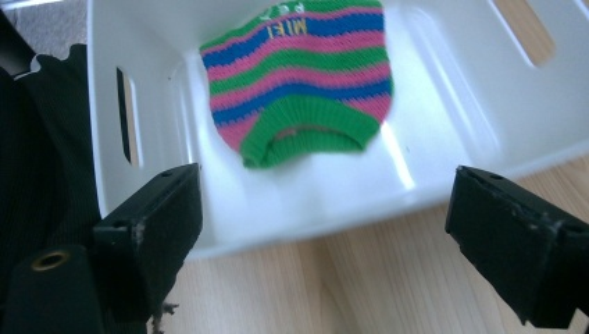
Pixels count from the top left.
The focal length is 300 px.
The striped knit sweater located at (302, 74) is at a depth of 23.0 centimetres.
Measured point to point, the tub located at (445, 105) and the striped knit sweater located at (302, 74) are 12.6 centimetres apart.
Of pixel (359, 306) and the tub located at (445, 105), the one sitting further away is the tub located at (445, 105).
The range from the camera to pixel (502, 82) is 23.8 centimetres.
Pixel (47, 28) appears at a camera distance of 122.5 centimetres.
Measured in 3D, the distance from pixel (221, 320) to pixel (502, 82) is 28.0 centimetres.
